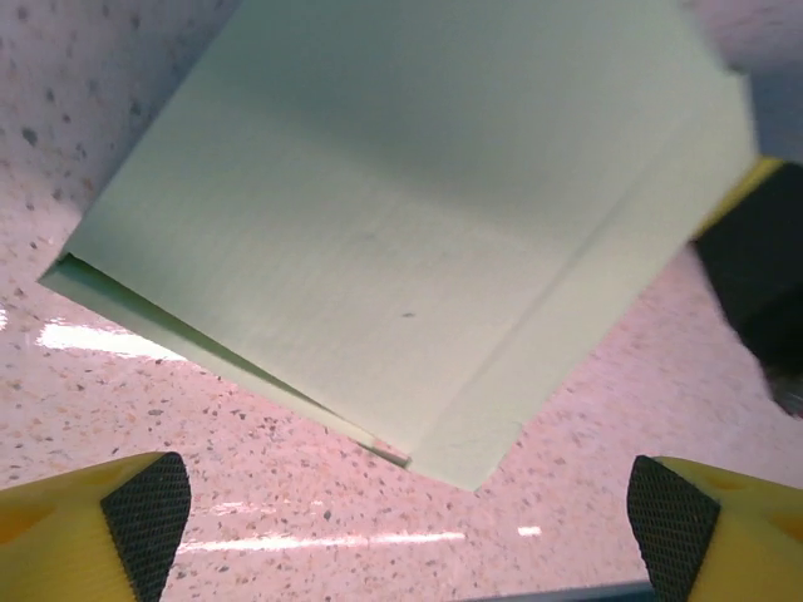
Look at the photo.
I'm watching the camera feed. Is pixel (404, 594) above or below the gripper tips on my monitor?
Below.

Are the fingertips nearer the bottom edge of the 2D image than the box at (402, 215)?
Yes.

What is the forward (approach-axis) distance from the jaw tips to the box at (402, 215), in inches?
About 1.7 in.

